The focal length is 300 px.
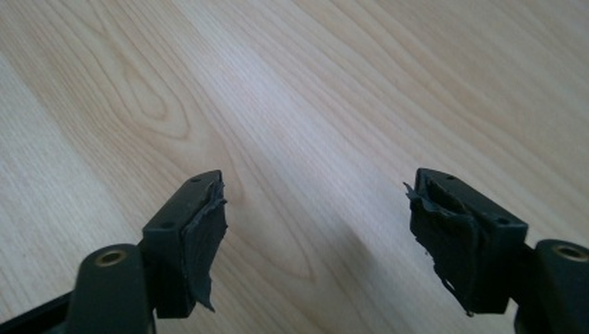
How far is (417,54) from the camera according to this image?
0.170m

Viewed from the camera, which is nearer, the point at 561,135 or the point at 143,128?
the point at 143,128

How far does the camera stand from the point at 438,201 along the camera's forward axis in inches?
3.27

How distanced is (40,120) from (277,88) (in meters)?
0.098

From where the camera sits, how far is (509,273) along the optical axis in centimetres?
6.5

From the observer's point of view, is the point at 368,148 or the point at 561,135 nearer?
the point at 368,148

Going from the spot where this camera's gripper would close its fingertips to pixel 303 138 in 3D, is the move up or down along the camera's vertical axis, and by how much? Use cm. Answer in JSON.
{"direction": "up", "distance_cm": 1.9}

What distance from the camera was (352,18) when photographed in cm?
17.4

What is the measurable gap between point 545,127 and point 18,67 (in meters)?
0.257

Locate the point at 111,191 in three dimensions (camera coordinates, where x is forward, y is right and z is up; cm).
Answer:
(11.3, -6.8, -0.9)

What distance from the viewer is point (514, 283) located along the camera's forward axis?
0.213ft

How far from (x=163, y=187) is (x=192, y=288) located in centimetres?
6.0

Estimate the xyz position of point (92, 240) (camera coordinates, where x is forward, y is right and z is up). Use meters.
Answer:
(0.105, -0.071, -0.026)

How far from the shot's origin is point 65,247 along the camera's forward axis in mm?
103

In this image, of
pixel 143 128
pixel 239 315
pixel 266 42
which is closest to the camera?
pixel 239 315

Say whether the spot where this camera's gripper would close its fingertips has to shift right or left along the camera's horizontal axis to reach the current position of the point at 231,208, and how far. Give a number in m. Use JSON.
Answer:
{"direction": "left", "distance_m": 0.033}

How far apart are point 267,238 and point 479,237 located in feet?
0.235

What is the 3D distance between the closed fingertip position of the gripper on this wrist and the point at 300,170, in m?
0.019

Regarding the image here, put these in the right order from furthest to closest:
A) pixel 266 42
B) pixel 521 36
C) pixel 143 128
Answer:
1. pixel 521 36
2. pixel 266 42
3. pixel 143 128

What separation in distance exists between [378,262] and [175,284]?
0.081 m

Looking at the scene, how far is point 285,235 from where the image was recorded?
11.7cm

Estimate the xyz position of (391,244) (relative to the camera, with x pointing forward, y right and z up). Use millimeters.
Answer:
(122, 39, -31)

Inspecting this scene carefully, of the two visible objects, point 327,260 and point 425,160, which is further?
point 425,160

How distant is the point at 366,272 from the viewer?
116mm

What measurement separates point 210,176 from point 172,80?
70 mm

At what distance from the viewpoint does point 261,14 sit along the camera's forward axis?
163 millimetres

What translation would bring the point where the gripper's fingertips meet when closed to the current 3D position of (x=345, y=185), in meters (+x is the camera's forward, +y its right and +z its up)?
(0.017, 0.013, -0.001)
